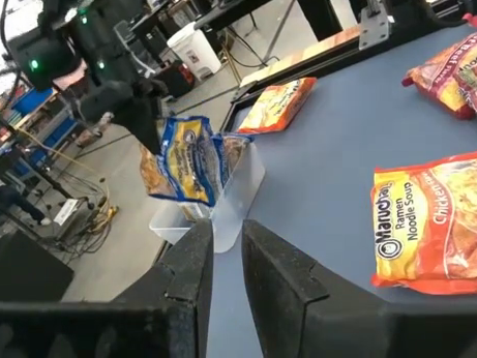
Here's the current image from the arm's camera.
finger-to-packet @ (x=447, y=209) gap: 0.27 meters.
